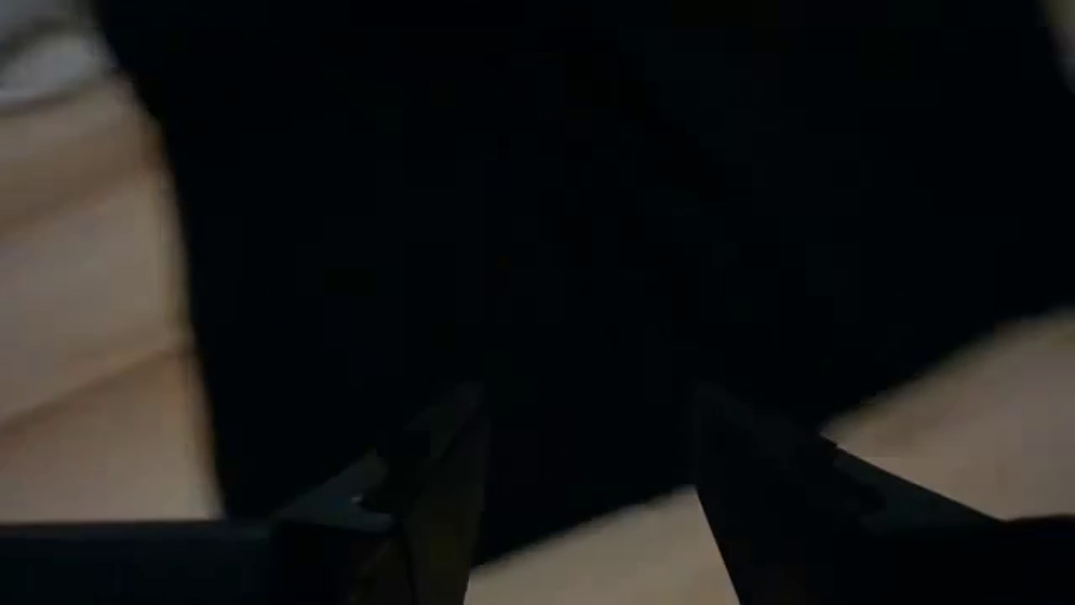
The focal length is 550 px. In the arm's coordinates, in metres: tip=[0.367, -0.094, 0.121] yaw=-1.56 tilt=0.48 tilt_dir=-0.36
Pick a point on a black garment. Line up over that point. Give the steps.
Black garment: at (583, 204)
Spot straight below the gripper: (512, 381)
Error right in the picture ≈ 0.030 m
Error up in the picture ≈ 0.077 m
Picture right, in the arm's axes = (cos(yaw), sin(yaw)) = (cos(-1.56), sin(-1.56)) = (0.011, -1.000)
Picture up, in the arm's axes = (-sin(yaw), cos(yaw)) = (1.000, 0.011)
Move = error right × picture right + error up × picture up = 0.030 × (0.011, -1.000) + 0.077 × (1.000, 0.011) = (0.077, -0.029) m
Goal = tip + move = (0.367, -0.094) + (0.077, -0.029) = (0.444, -0.123) m
Distance to move = √(0.077² + (-0.029)²) = 0.082 m
Already lined up (within 0.02 m)? 0.082 ≥ 0.02, so no
